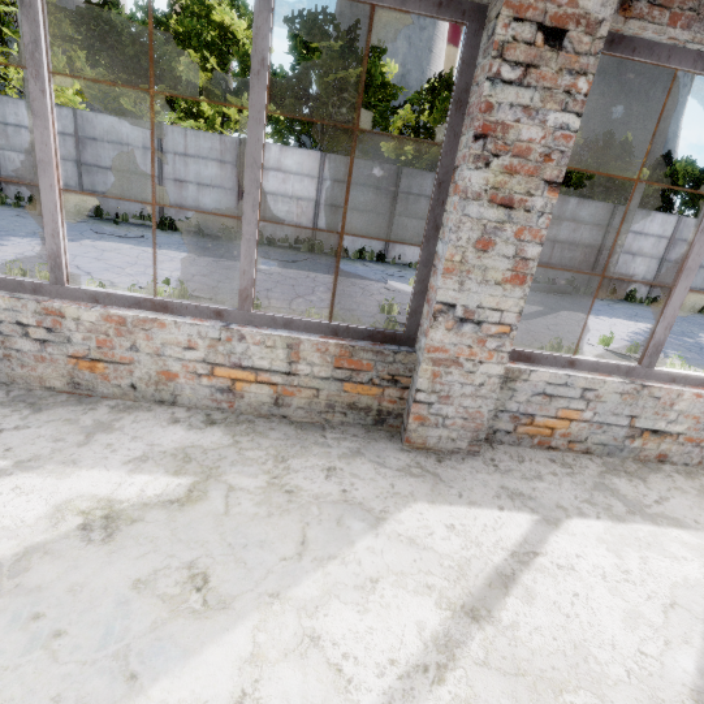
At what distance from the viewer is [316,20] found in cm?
1689

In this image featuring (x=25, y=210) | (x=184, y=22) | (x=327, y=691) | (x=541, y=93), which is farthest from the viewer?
(x=184, y=22)

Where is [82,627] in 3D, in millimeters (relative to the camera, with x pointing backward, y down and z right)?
(-1759, 1098, -1070)

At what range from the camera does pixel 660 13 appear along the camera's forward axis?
2.25 metres

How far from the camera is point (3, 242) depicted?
11.2 metres

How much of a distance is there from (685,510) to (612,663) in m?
1.64

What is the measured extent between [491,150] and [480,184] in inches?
7.5

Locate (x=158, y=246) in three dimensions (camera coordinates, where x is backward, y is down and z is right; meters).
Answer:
(-13.44, -3.38, -6.14)

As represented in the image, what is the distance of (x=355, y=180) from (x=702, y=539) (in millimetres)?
15839

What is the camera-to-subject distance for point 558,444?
340 cm

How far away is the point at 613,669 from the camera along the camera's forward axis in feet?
6.10

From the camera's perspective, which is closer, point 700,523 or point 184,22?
point 700,523

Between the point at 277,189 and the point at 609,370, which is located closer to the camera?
the point at 609,370

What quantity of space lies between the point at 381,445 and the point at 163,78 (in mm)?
20863

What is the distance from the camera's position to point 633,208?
15.4 meters

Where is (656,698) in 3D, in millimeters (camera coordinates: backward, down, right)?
(-1773, 1468, 1298)

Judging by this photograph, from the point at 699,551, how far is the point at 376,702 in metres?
2.31

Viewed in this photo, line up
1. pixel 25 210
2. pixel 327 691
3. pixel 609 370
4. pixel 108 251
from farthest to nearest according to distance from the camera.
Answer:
pixel 25 210 → pixel 108 251 → pixel 609 370 → pixel 327 691

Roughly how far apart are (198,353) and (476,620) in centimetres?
239

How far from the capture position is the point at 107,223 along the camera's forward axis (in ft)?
51.5

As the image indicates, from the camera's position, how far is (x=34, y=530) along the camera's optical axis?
7.00ft

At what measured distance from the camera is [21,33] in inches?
508

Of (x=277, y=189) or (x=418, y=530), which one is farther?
(x=277, y=189)
